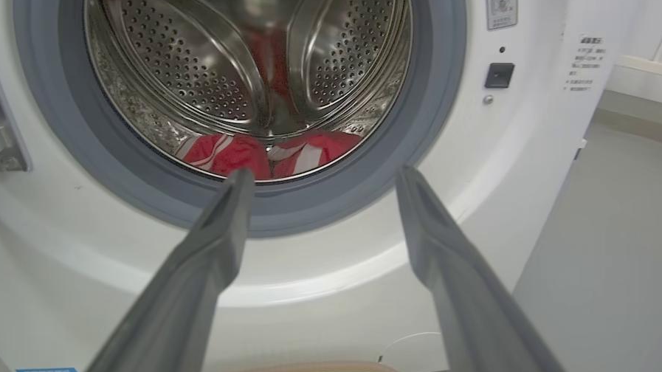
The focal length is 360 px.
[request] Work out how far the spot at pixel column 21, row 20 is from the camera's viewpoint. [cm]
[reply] 23.9 cm
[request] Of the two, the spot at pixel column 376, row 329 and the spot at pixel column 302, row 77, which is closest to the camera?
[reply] the spot at pixel column 376, row 329
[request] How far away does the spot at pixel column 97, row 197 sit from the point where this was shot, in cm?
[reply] 33.0 cm
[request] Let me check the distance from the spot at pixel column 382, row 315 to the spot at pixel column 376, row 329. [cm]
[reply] 2.8 cm
